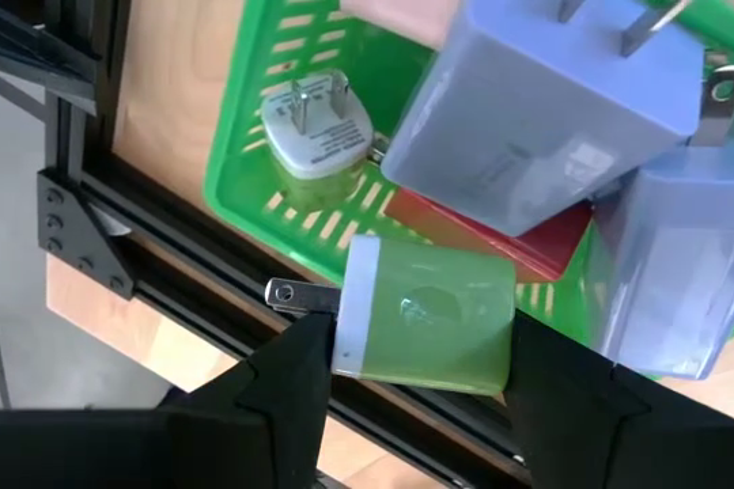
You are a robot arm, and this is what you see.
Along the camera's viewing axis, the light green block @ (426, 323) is 9.4 cm out.
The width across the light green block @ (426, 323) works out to 3.7 cm.
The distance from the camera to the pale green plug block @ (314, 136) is 12.9 cm.
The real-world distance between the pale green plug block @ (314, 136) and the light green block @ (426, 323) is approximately 6.6 cm.
